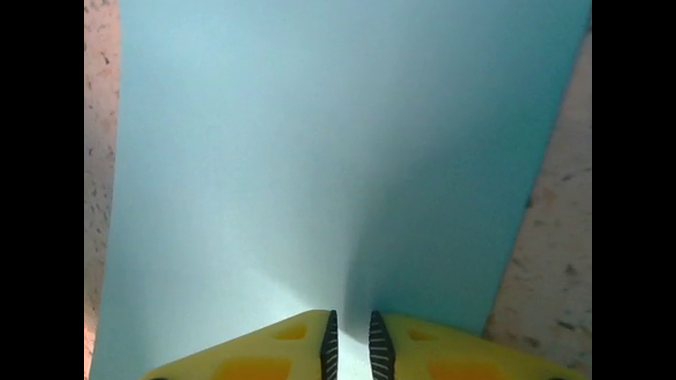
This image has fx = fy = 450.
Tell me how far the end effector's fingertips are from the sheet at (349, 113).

roughly 45 millimeters

